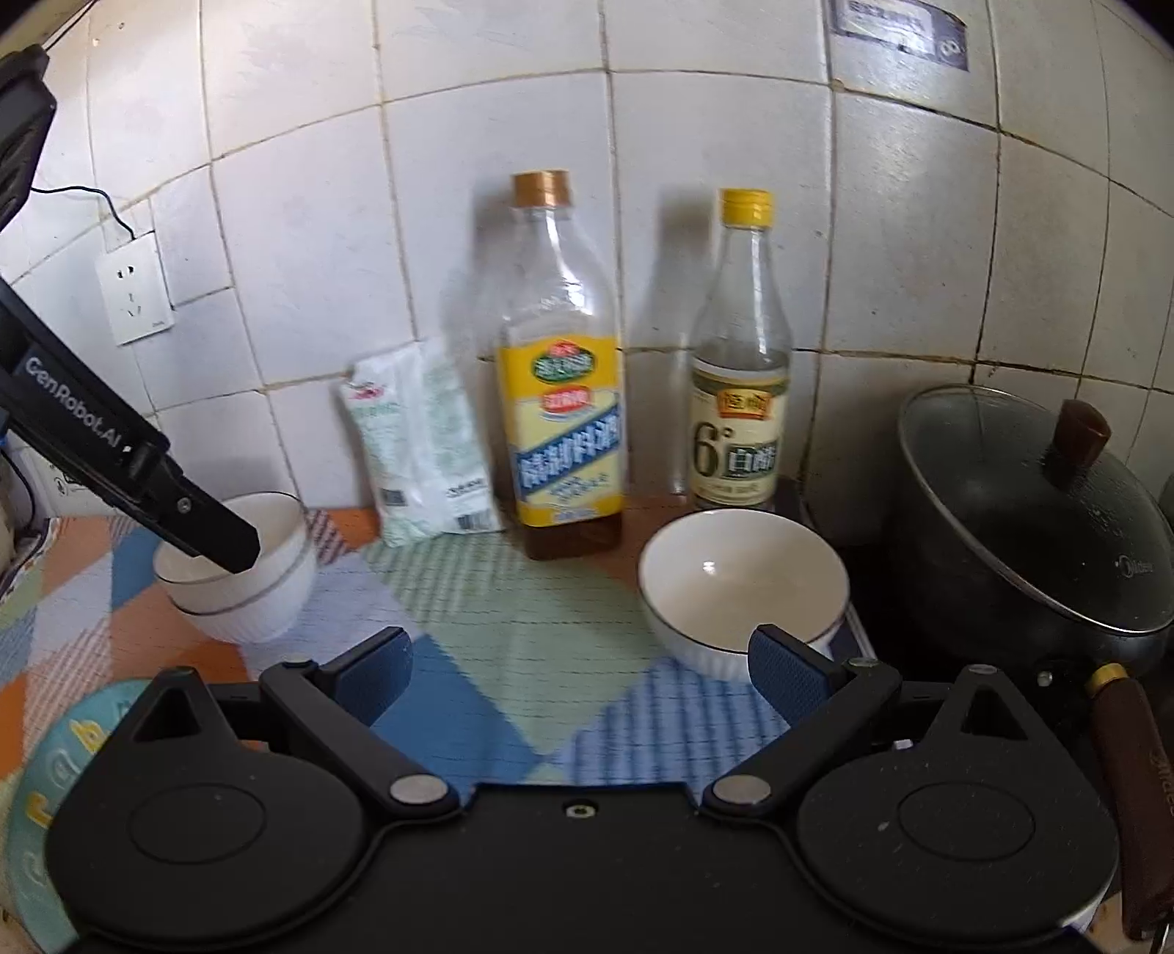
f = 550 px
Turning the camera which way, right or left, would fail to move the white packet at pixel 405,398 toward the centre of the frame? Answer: Right
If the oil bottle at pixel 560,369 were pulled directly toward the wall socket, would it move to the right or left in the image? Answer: Left
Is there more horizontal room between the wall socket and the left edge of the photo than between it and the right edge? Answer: No
